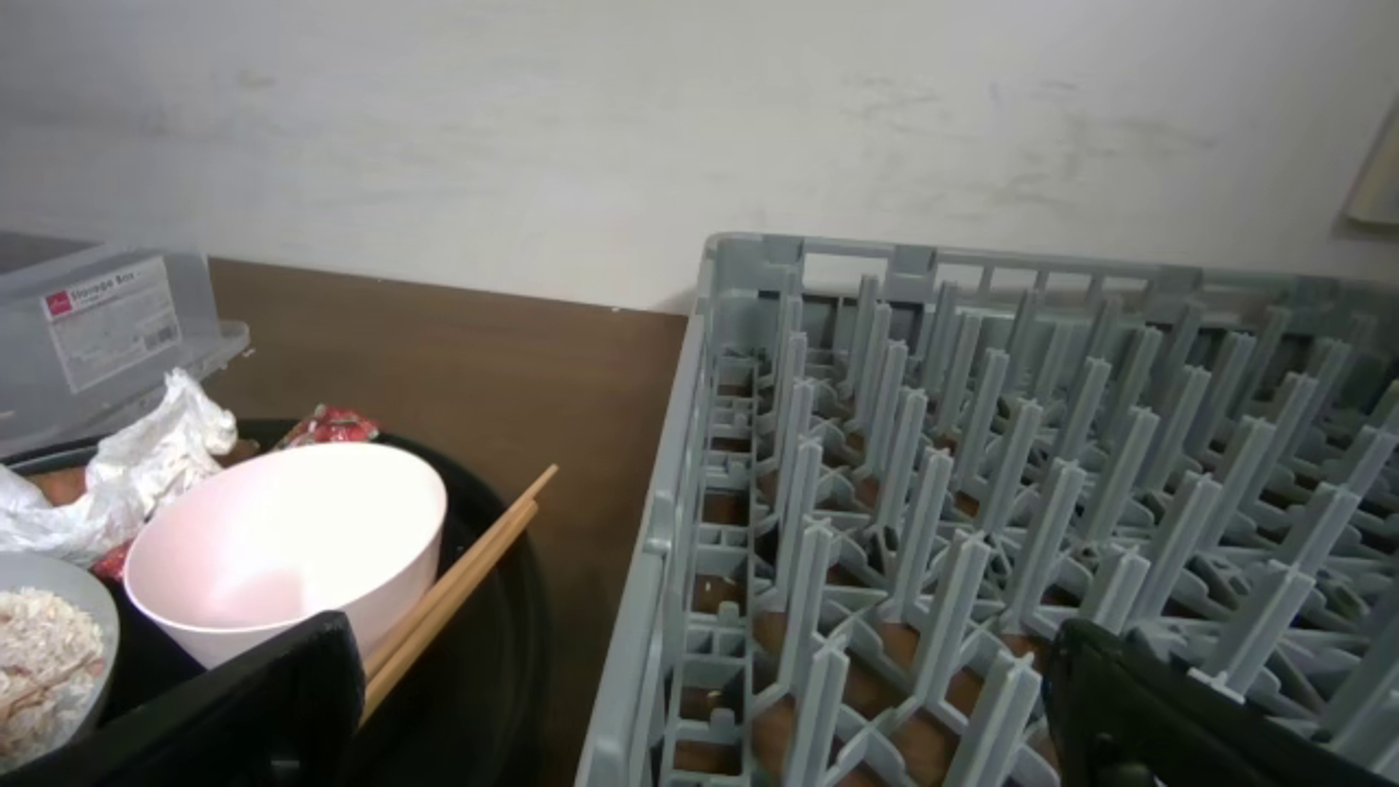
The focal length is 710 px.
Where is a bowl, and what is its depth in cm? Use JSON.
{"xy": [287, 545], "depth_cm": 33.4}
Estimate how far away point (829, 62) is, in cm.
52.8
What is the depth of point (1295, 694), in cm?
29.0
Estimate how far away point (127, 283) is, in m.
0.43
